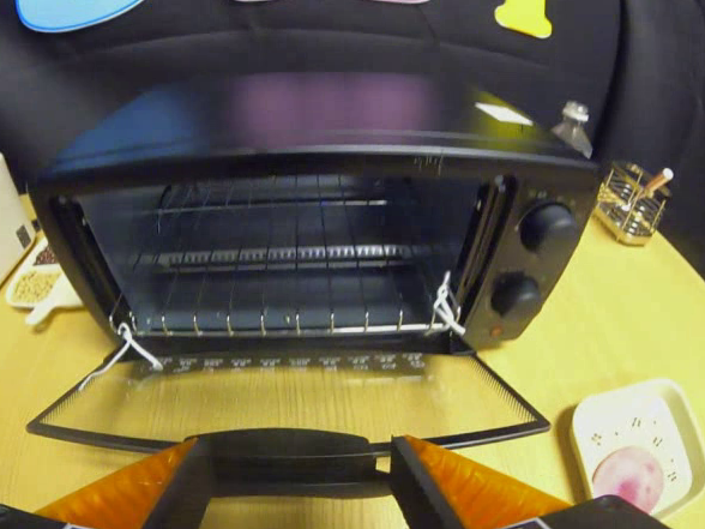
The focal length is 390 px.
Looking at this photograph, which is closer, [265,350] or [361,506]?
[361,506]

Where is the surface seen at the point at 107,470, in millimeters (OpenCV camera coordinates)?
(-172, 170, 204)

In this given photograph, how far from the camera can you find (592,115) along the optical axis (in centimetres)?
79.7

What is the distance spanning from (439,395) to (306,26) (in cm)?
66.2

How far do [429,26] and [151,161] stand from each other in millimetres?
671

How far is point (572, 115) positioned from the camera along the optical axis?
37.8 cm

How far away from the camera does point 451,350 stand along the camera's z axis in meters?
0.306

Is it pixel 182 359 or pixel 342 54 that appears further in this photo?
pixel 342 54

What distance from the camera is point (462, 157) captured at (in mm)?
186

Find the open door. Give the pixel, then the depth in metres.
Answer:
(287, 418), 0.262 metres

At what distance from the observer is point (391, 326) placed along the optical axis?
0.927 ft

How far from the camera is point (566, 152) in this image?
0.209m

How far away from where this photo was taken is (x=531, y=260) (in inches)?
9.68

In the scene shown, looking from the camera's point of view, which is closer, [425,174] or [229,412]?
[425,174]

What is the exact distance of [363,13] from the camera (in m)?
0.559

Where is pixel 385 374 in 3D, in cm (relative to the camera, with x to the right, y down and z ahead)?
(2.8, 9.9, 29.9)

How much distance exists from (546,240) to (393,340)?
13.9cm

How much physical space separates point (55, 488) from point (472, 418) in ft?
1.075
